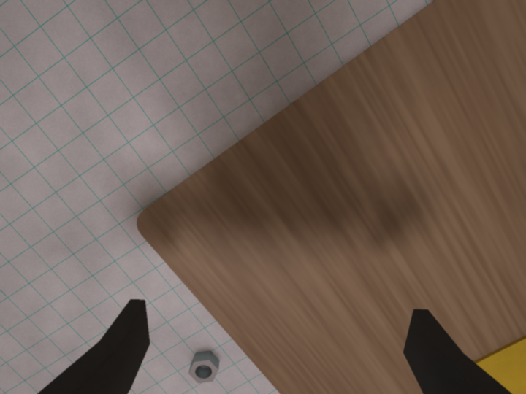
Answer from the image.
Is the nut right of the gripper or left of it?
left

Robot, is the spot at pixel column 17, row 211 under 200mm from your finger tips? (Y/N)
Y

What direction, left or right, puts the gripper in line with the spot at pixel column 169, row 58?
left

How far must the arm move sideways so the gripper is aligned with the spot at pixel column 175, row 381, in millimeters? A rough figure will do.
left: 63

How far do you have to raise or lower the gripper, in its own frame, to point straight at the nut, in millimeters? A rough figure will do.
down: 82

